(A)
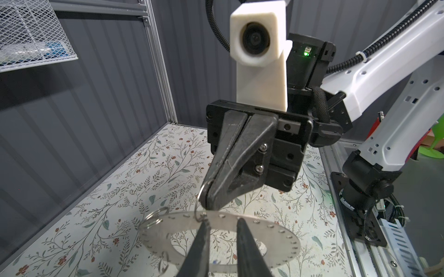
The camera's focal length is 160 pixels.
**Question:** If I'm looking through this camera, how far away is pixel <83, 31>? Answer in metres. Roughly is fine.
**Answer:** 0.45

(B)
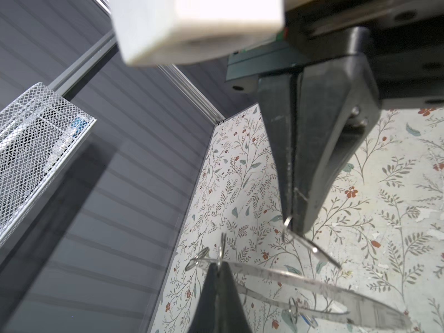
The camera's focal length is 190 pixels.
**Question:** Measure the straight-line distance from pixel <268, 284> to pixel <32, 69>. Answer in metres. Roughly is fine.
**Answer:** 0.67

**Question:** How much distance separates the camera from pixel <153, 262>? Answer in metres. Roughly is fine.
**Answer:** 0.54

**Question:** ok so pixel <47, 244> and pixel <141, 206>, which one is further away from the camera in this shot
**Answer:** pixel <141, 206>

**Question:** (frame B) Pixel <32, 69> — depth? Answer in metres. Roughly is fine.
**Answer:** 0.43

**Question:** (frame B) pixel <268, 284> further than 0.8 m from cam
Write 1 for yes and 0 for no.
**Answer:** 0

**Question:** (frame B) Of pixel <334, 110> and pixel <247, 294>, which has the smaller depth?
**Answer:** pixel <334, 110>

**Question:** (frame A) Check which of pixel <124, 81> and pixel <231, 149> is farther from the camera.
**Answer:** pixel <124, 81>

